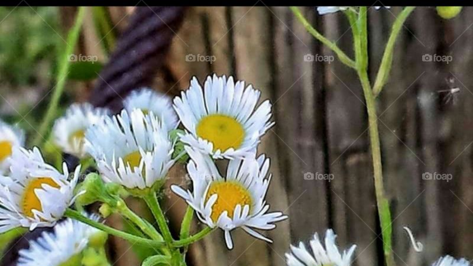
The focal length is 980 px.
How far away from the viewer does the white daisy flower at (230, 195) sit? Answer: 0.16 m
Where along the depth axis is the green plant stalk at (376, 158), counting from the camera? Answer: 0.20 m
